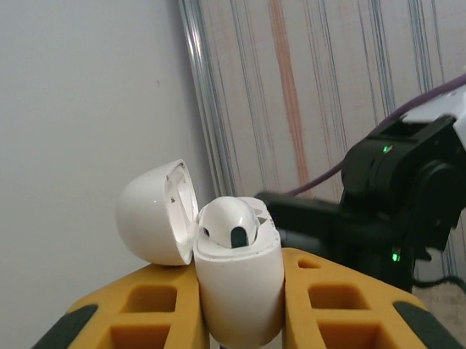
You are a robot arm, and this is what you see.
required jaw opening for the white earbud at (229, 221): 0.6 in
